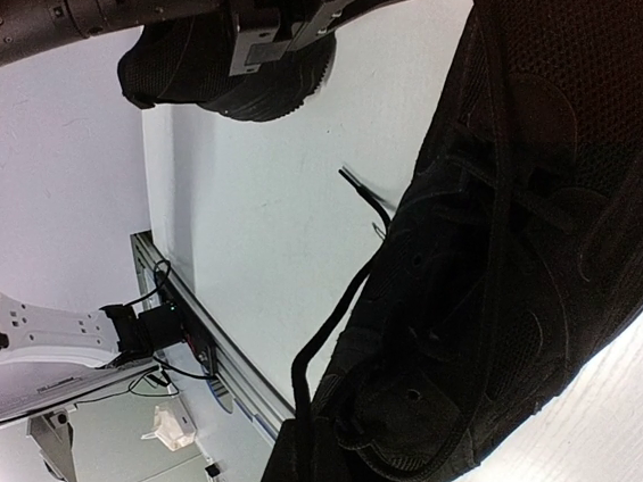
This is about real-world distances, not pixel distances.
(1) What is the Euclidean distance between the spot at [415, 36] and the spot at [29, 396]? Answer in a sentence.
Solution: The 3D distance between the spot at [415, 36] and the spot at [29, 396] comes to 90.1 cm.
(2) The spot at [216, 368] or the spot at [125, 435]: which one is farther away from the camera? Answer in a sentence.
Solution: Between the spot at [125, 435] and the spot at [216, 368], the one that lies farther from the camera is the spot at [125, 435].
(3) Figure out whether the spot at [415, 36] or the spot at [332, 64] is nearer the camera. Answer in a sentence.
Solution: Comparing how far the spot at [332, 64] and the spot at [415, 36] are from the camera, the nearer is the spot at [415, 36].
(4) what depth is the spot at [165, 50] at
Tell me briefly.
Solution: The camera depth at the spot at [165, 50] is 17.1 cm.
(5) How far is the spot at [29, 396] from where the picture was taken? Answer in a sentence.
Solution: Seen from the camera, the spot at [29, 396] lies at a depth of 61.7 cm.
(6) how far apart the spot at [332, 64] and the spot at [165, 50]
Answer in a sentence.
Solution: The 3D distance between the spot at [332, 64] and the spot at [165, 50] comes to 10.0 cm.
(7) Tell me how far into the scene the spot at [67, 480] sits, measured from the camera. Tell me briefly.
Solution: The spot at [67, 480] is at a depth of 59.8 cm.
